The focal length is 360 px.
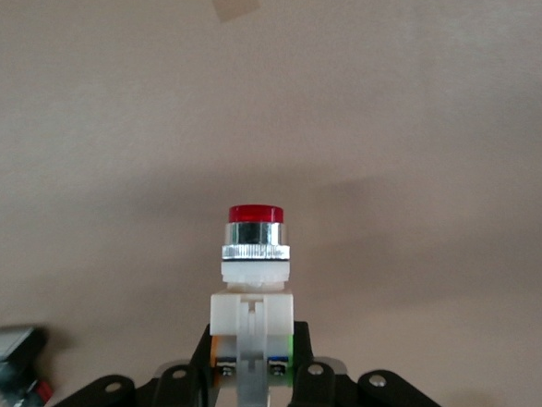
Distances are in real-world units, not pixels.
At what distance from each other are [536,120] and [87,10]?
0.828 ft

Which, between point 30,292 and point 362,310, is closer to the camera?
point 362,310

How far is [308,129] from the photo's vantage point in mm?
201

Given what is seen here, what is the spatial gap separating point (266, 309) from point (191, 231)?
107mm

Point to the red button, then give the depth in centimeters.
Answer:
(253, 259), 13.5 centimeters

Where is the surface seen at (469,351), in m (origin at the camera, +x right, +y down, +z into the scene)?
(0.124, 0.092, 0.217)

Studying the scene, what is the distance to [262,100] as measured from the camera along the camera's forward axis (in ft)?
0.659

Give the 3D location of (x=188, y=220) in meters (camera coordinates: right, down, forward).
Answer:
(-0.051, 0.011, 0.223)

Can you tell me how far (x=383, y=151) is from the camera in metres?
0.198

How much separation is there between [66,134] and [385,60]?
0.192 meters

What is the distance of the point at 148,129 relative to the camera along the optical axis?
213mm

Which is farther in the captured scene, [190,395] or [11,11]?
[11,11]

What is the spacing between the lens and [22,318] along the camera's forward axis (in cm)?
25.6

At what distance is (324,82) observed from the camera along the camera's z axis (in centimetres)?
19.4

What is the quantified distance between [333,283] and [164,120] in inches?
5.53

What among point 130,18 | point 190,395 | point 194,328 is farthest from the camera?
point 194,328

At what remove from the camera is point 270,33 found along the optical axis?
0.193 m

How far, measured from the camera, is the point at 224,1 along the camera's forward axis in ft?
0.630
